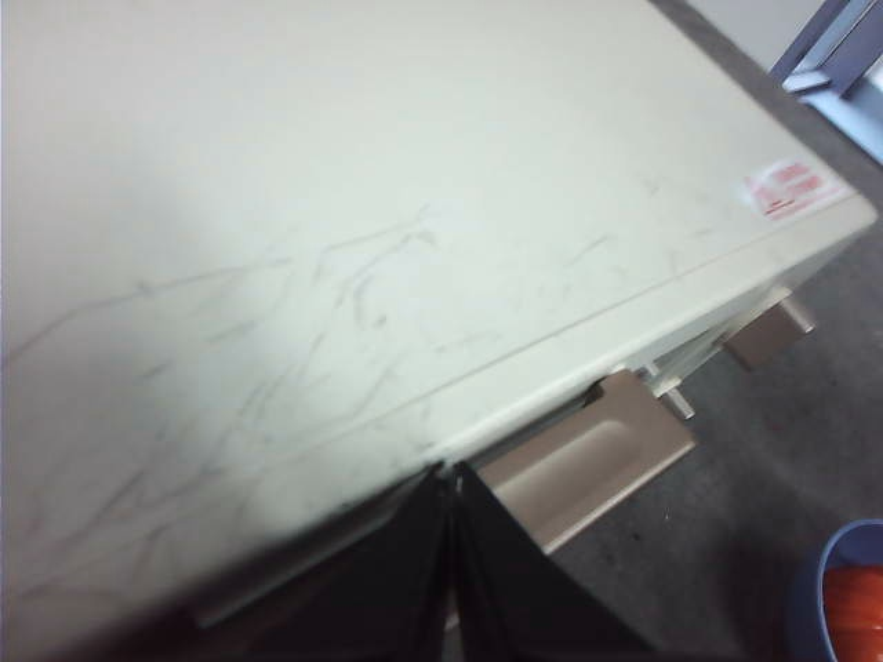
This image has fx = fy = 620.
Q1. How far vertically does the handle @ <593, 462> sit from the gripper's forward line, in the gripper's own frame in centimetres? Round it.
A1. Relative to where the jaws point in the wrist view, the handle @ <593, 462> is 1 cm down.

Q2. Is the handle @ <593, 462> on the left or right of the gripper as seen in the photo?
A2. With the gripper as reference, the handle @ <593, 462> sits to the right.

